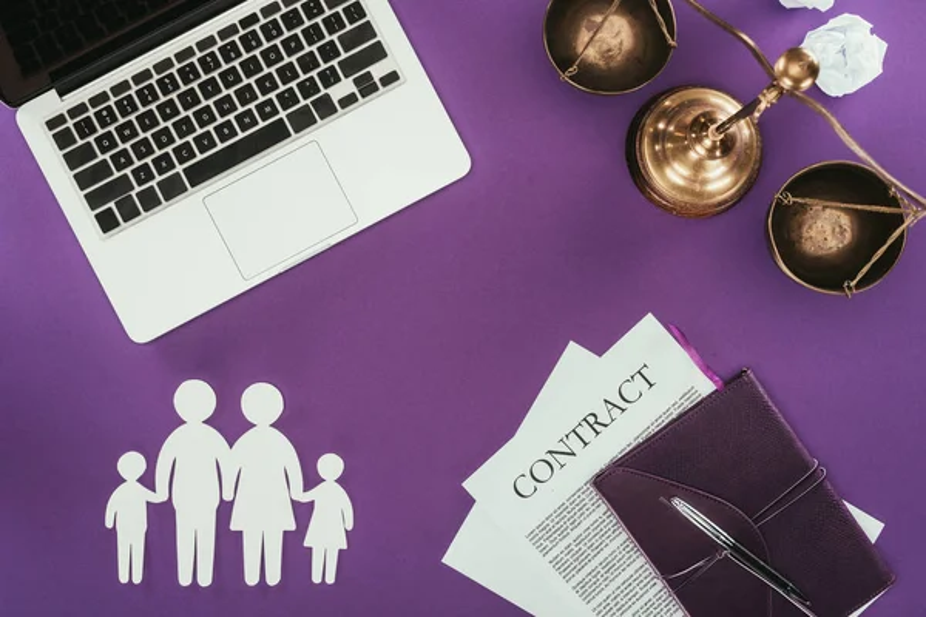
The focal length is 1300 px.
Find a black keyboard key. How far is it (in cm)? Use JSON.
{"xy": [236, 153], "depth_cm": 119.6}
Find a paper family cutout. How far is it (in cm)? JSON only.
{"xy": [233, 482], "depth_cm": 124.3}
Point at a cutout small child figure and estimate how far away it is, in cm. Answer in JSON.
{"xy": [130, 515], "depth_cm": 124.4}
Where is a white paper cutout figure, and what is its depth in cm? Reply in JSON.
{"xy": [195, 480], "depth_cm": 124.3}
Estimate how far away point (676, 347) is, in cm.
123.4
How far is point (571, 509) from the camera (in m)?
1.237
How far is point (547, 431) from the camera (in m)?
1.235
